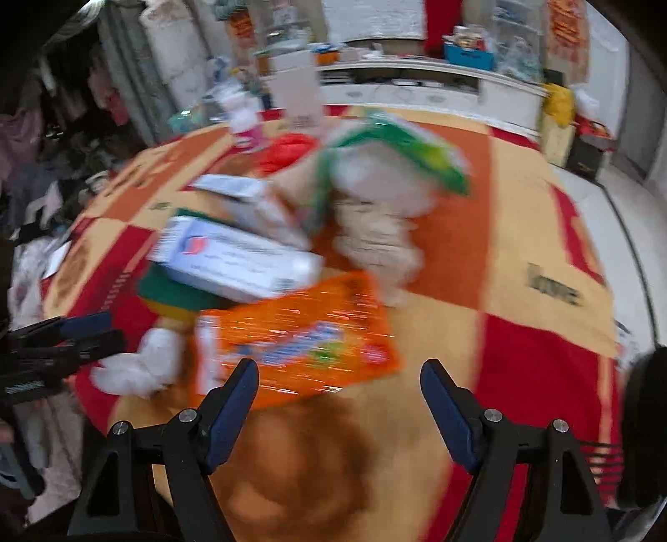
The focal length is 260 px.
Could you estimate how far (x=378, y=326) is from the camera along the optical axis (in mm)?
154

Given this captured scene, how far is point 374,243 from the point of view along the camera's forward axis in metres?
0.16

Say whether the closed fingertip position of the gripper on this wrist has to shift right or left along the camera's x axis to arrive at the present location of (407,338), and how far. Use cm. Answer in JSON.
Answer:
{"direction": "right", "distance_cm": 4.4}

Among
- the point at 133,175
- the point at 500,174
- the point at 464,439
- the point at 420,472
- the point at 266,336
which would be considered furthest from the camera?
the point at 133,175

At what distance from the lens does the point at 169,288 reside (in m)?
0.16

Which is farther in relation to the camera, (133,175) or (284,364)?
(133,175)

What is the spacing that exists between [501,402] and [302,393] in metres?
0.12

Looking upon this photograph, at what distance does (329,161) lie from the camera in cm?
15.6

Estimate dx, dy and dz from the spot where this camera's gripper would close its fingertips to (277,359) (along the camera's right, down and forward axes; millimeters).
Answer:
(-35, 1, 18)

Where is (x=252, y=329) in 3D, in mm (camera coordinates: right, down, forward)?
(-51, 20, 152)

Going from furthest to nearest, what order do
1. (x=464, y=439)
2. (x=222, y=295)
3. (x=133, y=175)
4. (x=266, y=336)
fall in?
(x=133, y=175)
(x=222, y=295)
(x=266, y=336)
(x=464, y=439)

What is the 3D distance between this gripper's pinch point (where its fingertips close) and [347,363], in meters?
0.02

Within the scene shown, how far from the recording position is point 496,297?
16.0 centimetres

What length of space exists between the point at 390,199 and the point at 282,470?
0.19 metres

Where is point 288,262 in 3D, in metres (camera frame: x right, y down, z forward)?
(-0.033, -0.024, 0.179)

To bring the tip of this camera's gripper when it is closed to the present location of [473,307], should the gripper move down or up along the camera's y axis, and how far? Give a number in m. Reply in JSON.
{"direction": "up", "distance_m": 0.029}

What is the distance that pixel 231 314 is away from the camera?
0.506ft

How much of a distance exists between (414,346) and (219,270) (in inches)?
5.44

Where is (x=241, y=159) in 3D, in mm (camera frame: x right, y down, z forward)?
(-149, -216, 348)

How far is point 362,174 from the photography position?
0.464 ft

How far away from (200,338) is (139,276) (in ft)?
0.61

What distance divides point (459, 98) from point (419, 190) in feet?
5.31

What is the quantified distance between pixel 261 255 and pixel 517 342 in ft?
0.62

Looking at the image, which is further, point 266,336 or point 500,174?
point 500,174

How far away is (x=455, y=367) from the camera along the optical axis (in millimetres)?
142

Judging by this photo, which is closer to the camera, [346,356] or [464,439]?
[464,439]

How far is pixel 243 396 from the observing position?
3.68 inches
